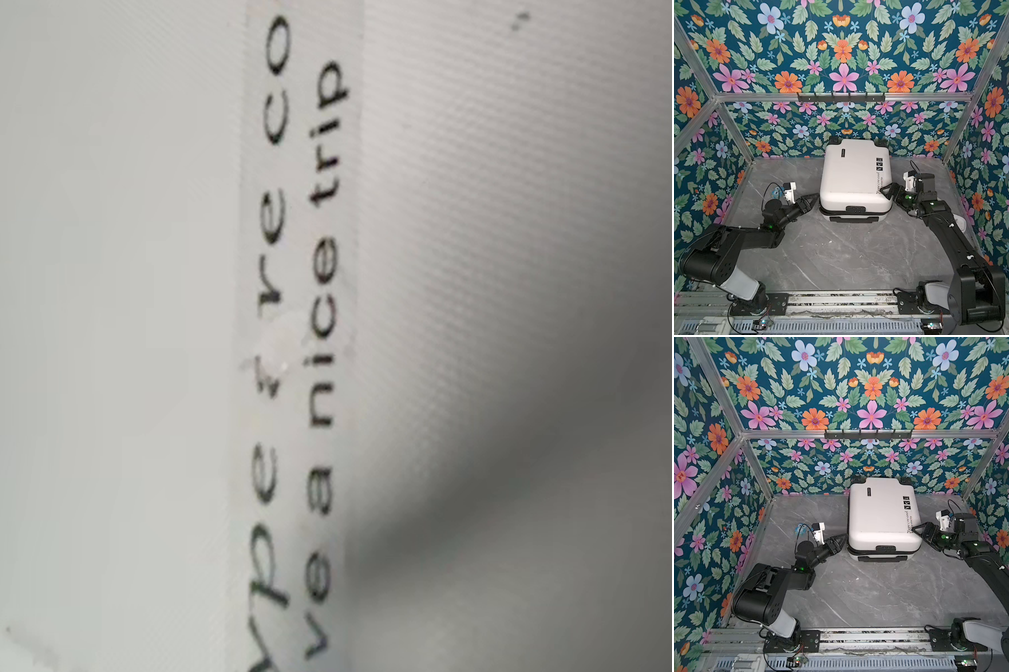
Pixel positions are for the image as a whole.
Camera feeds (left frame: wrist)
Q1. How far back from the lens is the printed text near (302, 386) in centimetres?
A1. 11.6

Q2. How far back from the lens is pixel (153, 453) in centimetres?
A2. 15.8

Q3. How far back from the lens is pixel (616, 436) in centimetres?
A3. 8.5

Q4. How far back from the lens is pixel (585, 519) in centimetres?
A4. 8.6

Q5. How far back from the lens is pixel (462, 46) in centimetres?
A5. 9.4

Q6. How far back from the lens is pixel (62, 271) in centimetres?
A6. 20.6

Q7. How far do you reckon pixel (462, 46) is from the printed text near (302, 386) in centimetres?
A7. 4.4

